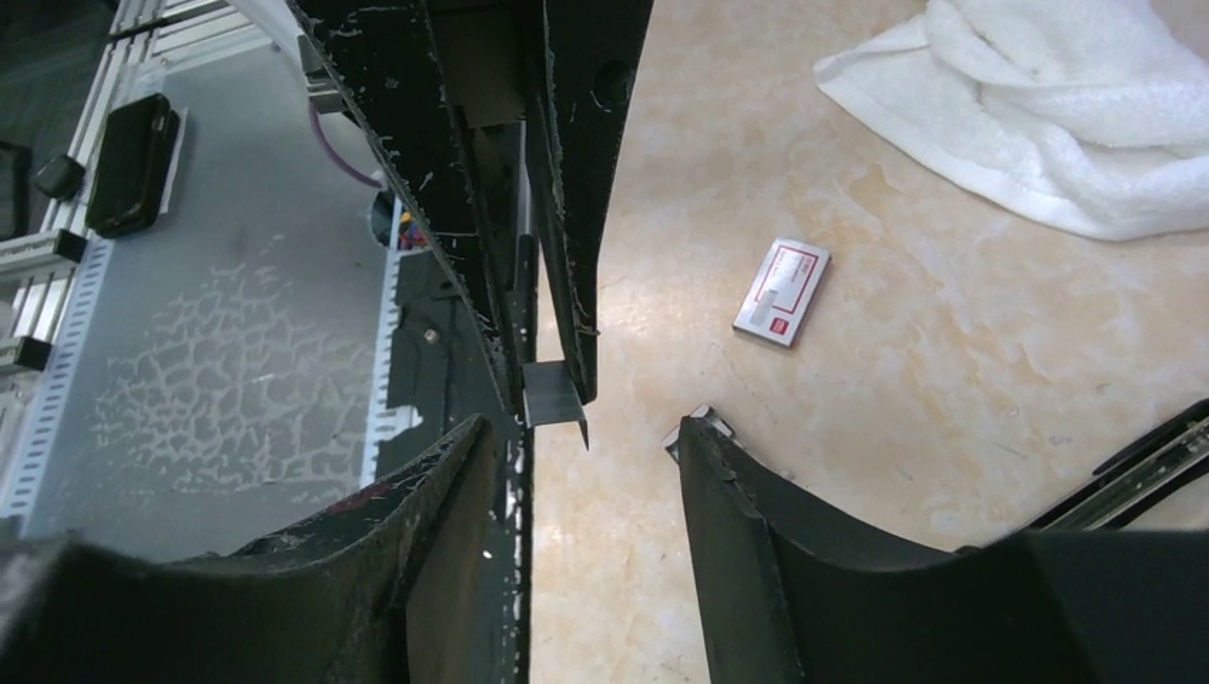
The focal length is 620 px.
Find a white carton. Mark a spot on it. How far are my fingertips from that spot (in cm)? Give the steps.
Where the fingertips would meet: at (588, 431), depth ≈ 14.9 cm
White carton: at (770, 317), depth ≈ 39.3 cm
Forward = object depth - fingertip depth = 39.3 - 14.9 = 24.4 cm
Right of the fingertips ≈ 11.0 cm
Down from the fingertips ≈ -3.9 cm
Distance = √(forward² + right² + down²) = √(24.4² + 11.0² + (-3.9)²) = 27.0 cm
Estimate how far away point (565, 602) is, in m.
0.38
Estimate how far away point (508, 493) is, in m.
0.42
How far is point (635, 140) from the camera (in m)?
0.49
